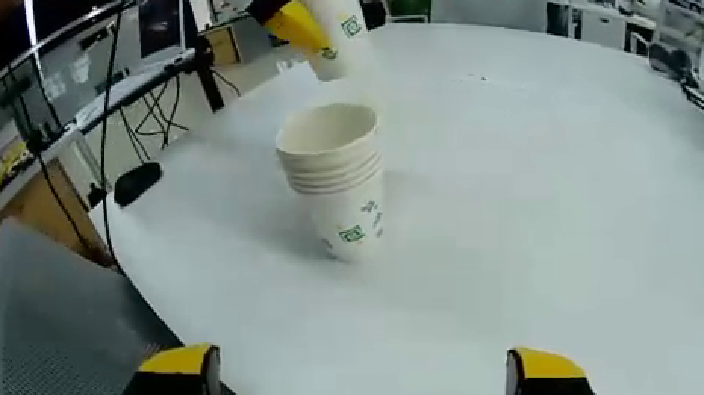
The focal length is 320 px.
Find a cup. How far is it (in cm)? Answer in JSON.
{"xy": [330, 158], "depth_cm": 19.4}
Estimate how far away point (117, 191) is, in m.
0.41
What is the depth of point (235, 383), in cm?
19.4
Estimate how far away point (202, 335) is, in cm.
23.0
